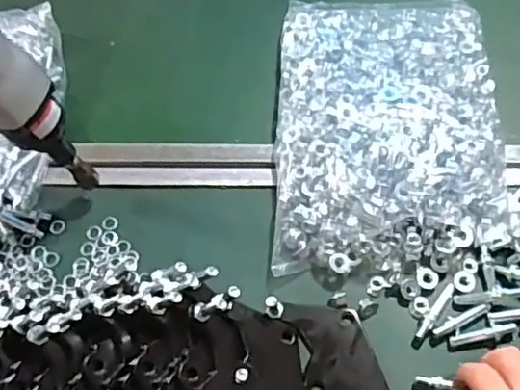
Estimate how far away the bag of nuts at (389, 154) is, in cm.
52.0
